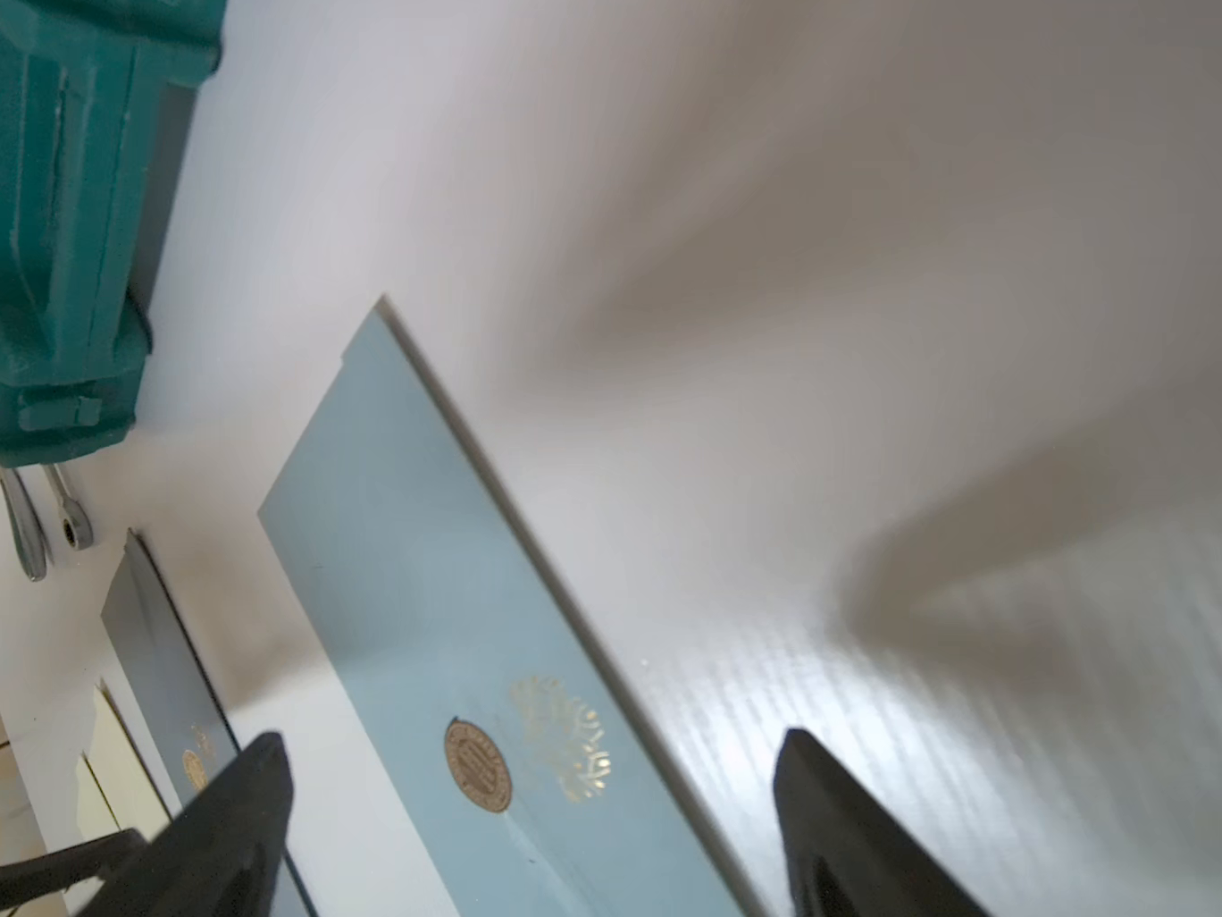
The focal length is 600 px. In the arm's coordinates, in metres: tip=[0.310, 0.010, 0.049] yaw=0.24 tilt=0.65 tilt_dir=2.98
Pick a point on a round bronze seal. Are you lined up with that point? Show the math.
Round bronze seal: pixel (470, 750)
Spot straight below the gripper: (653, 631)
Offset right in the picture ~ -0.056 m
Offset up in the picture ~ -0.056 m
Picture right, in the arm's axes = (cos(yaw), sin(yaw)) = (cos(0.24), sin(0.24)) = (0.971, 0.238)
Picture up, in the arm's axes = (-sin(yaw), cos(yaw)) = (-0.238, 0.971)
Move = offset right * picture right + offset up * picture up = -0.056 * (0.971, 0.238) + (-0.056) * (-0.238, 0.971) = (-0.041, -0.068) m
Goal = tip + move = (0.310, 0.010) + (-0.041, -0.068) = (0.269, -0.058) m
Length of the move = sqrt((-0.041)**2 + (-0.068)**2) = 0.079 m
Lined up (within 0.02 m)? 0.079 >= 0.02, so no
